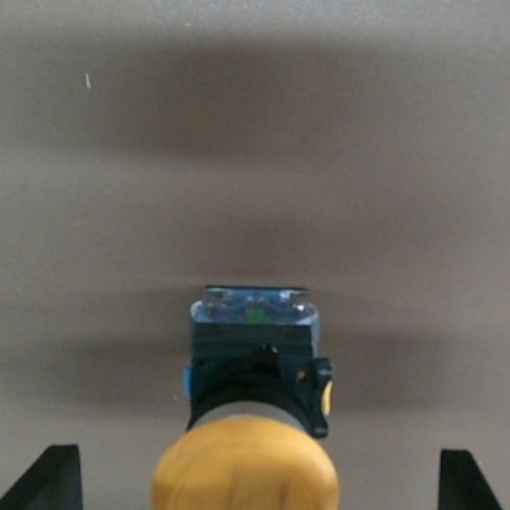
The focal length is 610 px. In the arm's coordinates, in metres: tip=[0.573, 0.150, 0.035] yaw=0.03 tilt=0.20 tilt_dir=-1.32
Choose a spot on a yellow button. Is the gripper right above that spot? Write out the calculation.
Yellow button: pixel (244, 488)
Where the gripper would land: (266, 465)
Gap right in the picture ≈ -0.002 m
Gap up in the picture ≈ 0.025 m (as if seen from straight overhead; perspective puts the point's pixel below the landing spot)
Picture right, in the arm's axes = (cos(yaw), sin(yaw)) = (cos(0.03), sin(0.03)) = (1.000, 0.030)
Picture up, in the arm's axes = (-sin(yaw), cos(yaw)) = (-0.030, 1.000)
Move = gap right × picture right + gap up × picture up = -0.002 × (1.000, 0.030) + 0.025 × (-0.030, 1.000) = (-0.003, 0.025) m
Goal = tip + move = (0.573, 0.150) + (-0.003, 0.025) = (0.570, 0.175) m
Length of the move = √((-0.003)² + 0.025²) = 0.025 m
Lined up (within 0.02 m)? 0.025 ≥ 0.02, so no
